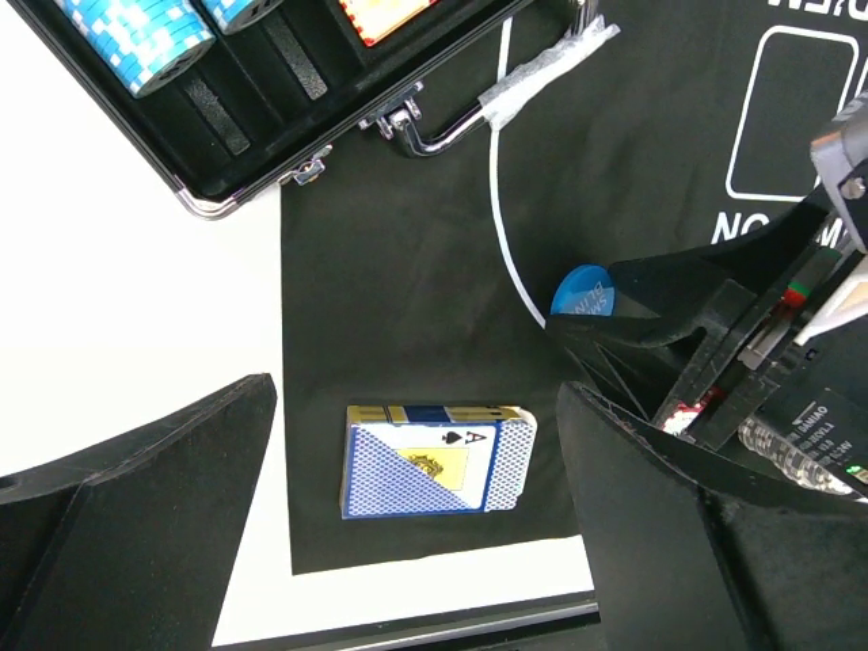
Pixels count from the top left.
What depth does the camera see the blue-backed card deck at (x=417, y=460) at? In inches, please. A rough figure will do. About 12 inches
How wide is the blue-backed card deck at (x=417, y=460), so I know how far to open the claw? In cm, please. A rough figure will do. About 7 centimetres
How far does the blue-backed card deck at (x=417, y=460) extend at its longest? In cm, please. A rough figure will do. About 11 centimetres
